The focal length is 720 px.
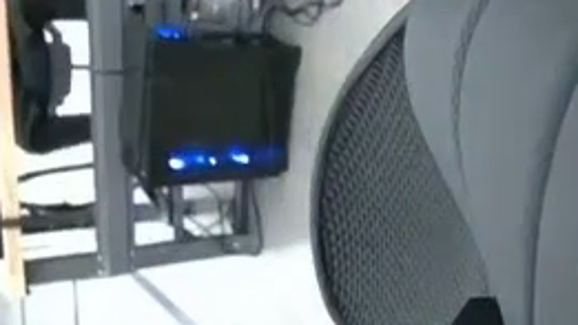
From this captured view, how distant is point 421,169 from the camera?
4.76 inches

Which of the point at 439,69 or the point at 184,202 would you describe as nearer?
the point at 439,69

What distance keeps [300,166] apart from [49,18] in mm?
949

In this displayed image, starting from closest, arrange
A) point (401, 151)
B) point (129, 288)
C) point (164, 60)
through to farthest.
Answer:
point (401, 151) → point (164, 60) → point (129, 288)

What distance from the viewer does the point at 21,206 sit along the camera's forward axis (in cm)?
236.7

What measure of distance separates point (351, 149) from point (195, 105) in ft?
7.52

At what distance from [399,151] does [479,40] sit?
3.0 cm

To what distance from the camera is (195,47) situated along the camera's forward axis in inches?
92.42

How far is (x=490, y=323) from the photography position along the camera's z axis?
90mm

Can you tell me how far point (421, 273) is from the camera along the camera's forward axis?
0.12 meters

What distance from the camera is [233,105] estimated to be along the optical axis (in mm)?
2437

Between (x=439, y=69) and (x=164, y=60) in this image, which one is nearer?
(x=439, y=69)

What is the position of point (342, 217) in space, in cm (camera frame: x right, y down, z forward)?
(1.0, 1.0, 13.0)

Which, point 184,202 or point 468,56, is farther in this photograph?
point 184,202

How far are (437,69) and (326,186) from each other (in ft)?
0.10

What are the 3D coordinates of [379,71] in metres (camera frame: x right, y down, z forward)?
(0.016, -0.016, 0.126)

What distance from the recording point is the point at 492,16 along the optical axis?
9.8 centimetres

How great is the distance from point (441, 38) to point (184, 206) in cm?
273.8

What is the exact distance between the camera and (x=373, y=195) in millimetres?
126

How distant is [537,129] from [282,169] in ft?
8.12

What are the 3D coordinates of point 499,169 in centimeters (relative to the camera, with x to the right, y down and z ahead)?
(2.6, 0.1, 8.7)

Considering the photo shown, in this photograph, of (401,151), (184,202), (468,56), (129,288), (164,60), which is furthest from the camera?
(129,288)

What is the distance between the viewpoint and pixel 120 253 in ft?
8.34
